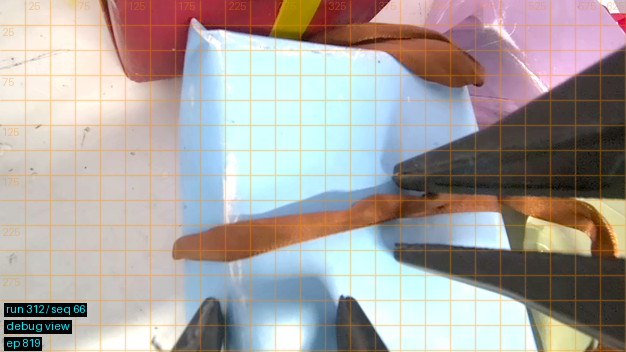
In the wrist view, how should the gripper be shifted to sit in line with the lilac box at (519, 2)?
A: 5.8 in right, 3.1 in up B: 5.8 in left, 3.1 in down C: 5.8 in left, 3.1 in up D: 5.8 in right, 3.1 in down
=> A
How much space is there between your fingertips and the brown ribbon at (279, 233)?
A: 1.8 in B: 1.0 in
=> B
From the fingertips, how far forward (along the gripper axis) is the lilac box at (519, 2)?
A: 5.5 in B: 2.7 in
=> A
